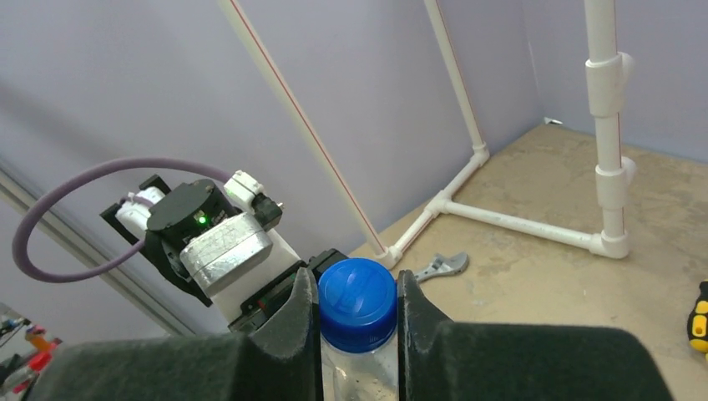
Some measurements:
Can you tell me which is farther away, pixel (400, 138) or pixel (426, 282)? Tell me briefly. pixel (400, 138)
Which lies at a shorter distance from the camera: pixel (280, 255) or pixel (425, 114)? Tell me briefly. Going with pixel (280, 255).
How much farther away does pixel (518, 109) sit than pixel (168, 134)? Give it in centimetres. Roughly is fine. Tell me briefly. 25 cm more distance.
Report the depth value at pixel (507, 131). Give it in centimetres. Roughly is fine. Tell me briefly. 91 cm, roughly.
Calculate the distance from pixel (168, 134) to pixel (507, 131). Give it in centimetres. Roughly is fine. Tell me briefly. Roughly 76 cm in a straight line.
